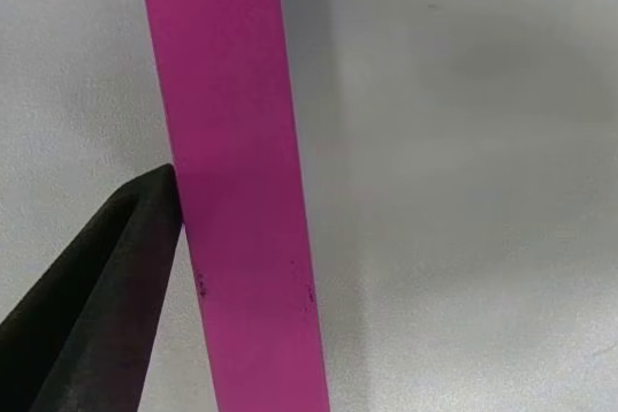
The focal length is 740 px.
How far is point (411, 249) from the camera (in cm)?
14.0
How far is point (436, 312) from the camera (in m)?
0.146
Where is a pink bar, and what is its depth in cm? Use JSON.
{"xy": [215, 22], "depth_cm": 11.4}
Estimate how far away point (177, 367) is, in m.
0.140
